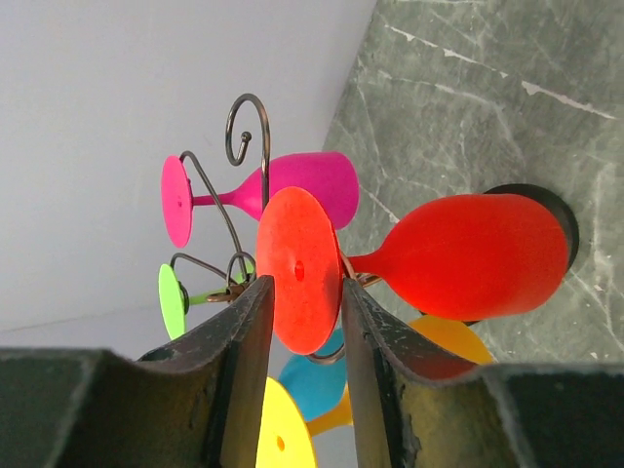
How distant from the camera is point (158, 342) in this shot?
2.068 feet

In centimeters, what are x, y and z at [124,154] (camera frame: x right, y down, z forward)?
(-25.2, -11.1, 51.1)

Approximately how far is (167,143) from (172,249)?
0.192 meters

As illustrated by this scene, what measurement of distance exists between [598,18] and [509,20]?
3.41 inches

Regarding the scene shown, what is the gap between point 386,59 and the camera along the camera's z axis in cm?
55.6

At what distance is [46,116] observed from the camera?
0.438 m

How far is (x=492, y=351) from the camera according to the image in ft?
1.490

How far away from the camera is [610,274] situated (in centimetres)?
35.7

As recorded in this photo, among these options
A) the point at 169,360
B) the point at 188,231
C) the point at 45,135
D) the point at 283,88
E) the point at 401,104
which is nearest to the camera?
the point at 169,360

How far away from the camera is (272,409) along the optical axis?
0.204m

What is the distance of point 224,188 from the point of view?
0.633 meters

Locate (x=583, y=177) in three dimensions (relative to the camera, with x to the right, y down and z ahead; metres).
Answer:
(0.267, -0.057, 0.370)

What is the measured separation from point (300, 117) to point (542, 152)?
36.4 centimetres

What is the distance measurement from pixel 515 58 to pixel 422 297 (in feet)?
1.144

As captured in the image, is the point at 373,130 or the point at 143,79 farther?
the point at 373,130

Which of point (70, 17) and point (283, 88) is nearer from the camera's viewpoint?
point (70, 17)

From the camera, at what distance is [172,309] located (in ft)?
1.128

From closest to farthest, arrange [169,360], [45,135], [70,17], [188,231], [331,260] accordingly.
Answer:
[169,360] → [331,260] → [188,231] → [70,17] → [45,135]

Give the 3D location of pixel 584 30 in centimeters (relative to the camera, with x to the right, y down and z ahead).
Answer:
(26.2, -19.7, 36.2)

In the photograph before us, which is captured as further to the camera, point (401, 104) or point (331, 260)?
point (401, 104)

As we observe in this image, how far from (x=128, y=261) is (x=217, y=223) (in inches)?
6.18

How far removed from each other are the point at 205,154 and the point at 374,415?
550 millimetres

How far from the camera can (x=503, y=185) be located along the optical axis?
418 mm
